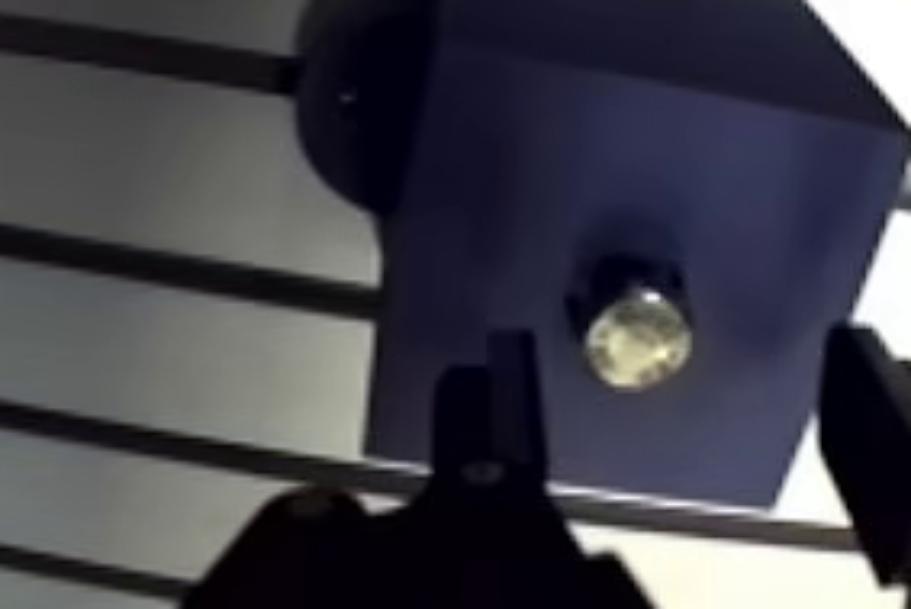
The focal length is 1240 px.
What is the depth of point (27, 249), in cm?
27.1
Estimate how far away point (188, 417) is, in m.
0.289
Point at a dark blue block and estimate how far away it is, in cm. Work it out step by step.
Location: (658, 127)
Edges: (400, 191), (871, 259)
Apparent size = √((871 - 400)² + (259 - 191)²) = 476 px
Actual size ≈ 7.4 cm
Depth = focal length × actual size / apparent size = 1240 × 7.4 / 476 = 19.3 cm
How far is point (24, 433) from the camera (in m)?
0.293
